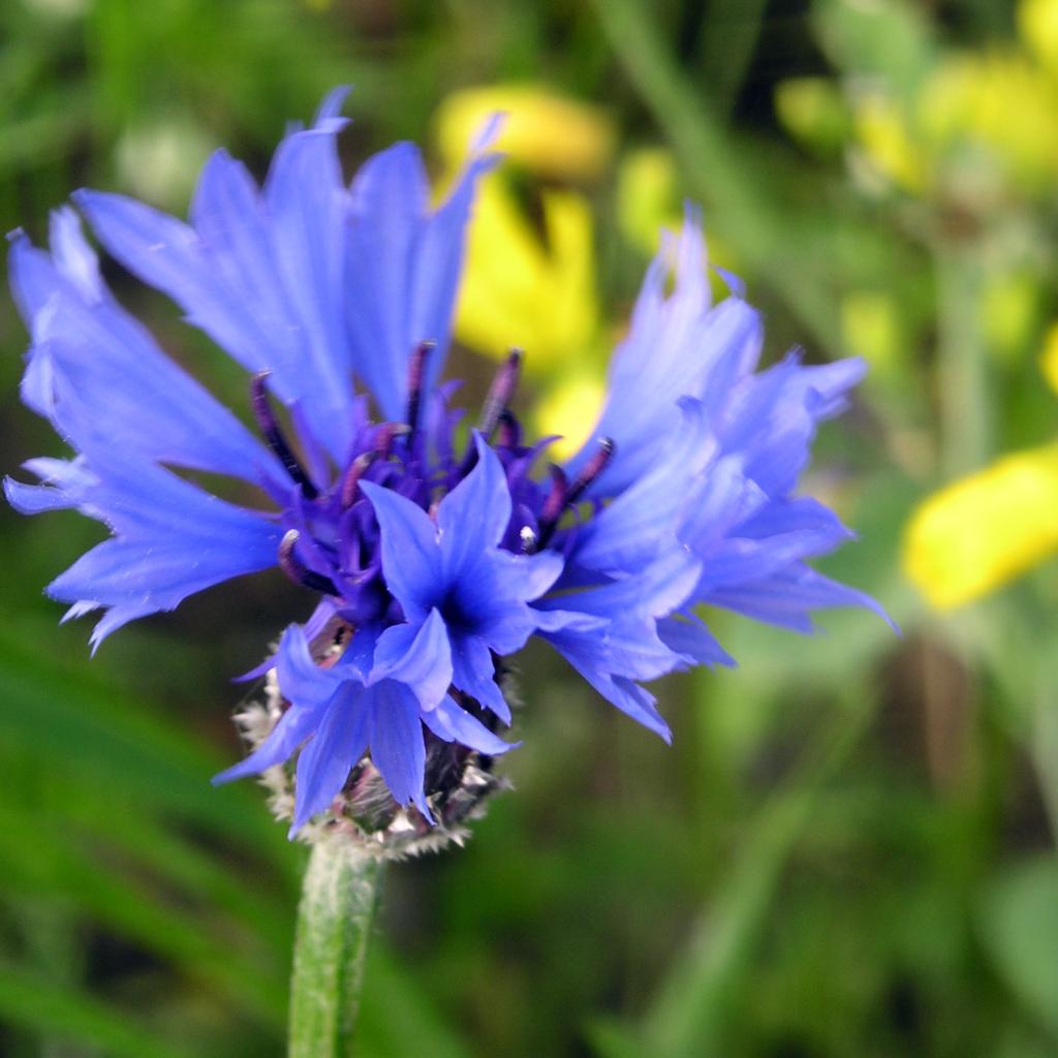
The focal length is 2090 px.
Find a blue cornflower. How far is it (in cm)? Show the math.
Position in the image: (405, 467)
Endpoints: (31, 346), (875, 607)
Span in pixels = sqrt((875 - 31)^2 + (607 - 346)^2) = 883 px
Real span: about 3.9 cm
Distance from the camera = focal length * real span / span in pixels = 2090 * 3.9 / 883 = 9.2 cm
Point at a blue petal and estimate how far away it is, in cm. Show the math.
Position in the image: (256, 271)
Endpoints: (199, 185), (348, 442)
Span in pixels = sqrt((348 - 199)^2 + (442 - 185)^2) = 297 px
Real span: about 1.4 cm
Distance from the camera = focal length * real span / span in pixels = 2090 * 1.4 / 297 = 9.9 cm
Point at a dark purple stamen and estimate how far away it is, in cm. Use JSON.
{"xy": [277, 435], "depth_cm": 9.7}
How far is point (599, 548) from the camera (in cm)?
9.3
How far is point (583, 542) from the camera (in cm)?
9.4
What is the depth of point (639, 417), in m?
0.10
